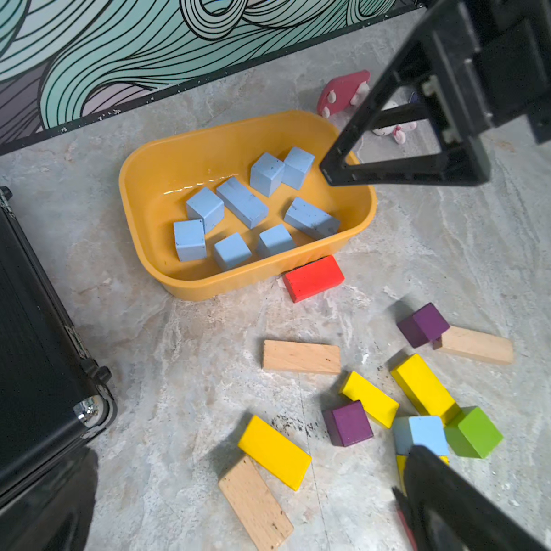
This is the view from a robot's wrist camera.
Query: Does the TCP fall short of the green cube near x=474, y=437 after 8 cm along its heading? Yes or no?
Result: Yes
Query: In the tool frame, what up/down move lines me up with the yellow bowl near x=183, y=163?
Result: The up/down offset of the yellow bowl near x=183, y=163 from the tool axis, in the gripper's own frame, is 4.0 cm up.
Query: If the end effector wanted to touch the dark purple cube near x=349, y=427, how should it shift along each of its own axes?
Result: It's 8.4 cm to the right, 13.6 cm down and 12.0 cm forward in the gripper's frame.
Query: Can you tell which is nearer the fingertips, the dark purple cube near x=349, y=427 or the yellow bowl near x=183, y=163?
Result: Closest is the dark purple cube.
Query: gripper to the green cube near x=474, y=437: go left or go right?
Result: Going by the photo, right.
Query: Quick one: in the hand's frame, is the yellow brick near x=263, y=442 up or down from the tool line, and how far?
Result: In the tool frame, the vertical correction needed to align with the yellow brick near x=263, y=442 is 15.1 cm down.
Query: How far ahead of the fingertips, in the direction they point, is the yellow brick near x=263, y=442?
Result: Close to 11.7 cm.
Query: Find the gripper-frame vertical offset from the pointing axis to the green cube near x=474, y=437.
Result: The TCP, moving up or down in the end effector's frame to center on the green cube near x=474, y=437, needs to go 14.7 cm down.
